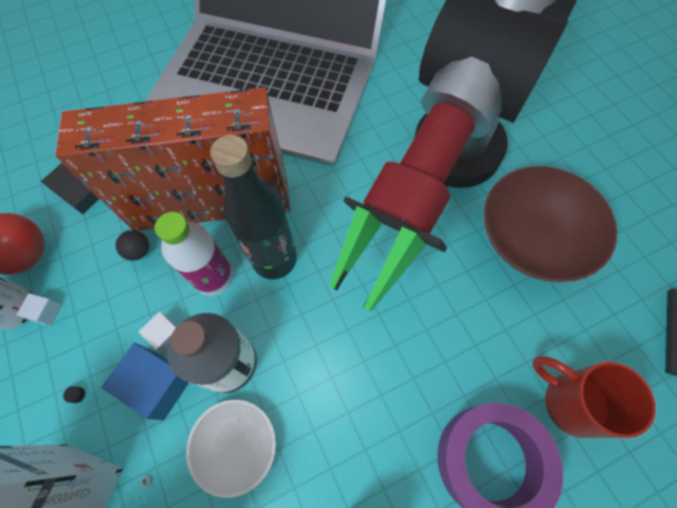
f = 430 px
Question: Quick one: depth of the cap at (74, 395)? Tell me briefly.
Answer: Approximately 49.2 cm.

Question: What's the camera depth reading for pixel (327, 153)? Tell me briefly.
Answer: Close to 61.4 cm.

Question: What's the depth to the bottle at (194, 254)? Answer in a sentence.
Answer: Its depth is about 45.0 cm.

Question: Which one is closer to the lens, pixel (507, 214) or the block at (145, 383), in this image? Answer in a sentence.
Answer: The nearer one is the block at (145, 383).

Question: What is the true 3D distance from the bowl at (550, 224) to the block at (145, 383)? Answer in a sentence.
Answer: That's roughly 52.8 cm.

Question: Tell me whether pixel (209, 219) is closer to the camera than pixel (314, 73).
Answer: yep

